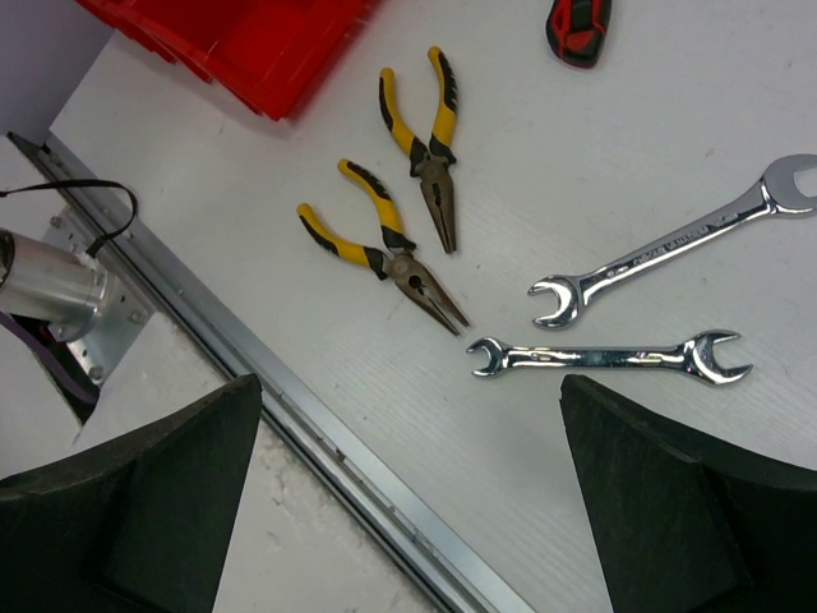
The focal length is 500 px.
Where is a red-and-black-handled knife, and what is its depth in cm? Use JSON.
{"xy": [577, 24], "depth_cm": 32.1}
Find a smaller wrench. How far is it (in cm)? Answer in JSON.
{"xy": [691, 358], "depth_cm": 26.3}
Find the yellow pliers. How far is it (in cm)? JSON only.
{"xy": [412, 277], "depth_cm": 33.4}
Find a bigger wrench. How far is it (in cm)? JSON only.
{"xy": [775, 197], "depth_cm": 26.7}
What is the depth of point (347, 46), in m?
0.424
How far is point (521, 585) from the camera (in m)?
0.272
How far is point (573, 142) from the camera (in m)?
0.322
